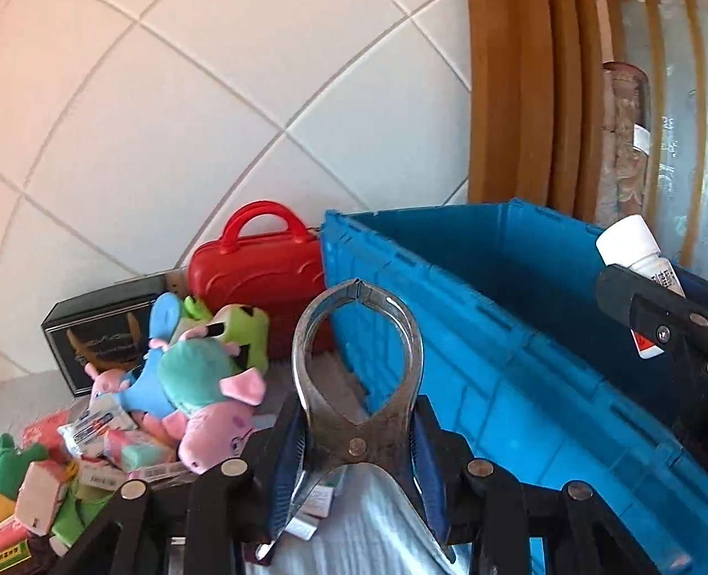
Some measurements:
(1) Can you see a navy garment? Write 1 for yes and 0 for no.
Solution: 0
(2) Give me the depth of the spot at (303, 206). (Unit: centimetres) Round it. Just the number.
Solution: 69
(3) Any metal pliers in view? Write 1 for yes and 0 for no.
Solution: 1
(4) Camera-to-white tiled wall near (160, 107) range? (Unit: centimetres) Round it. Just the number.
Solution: 50
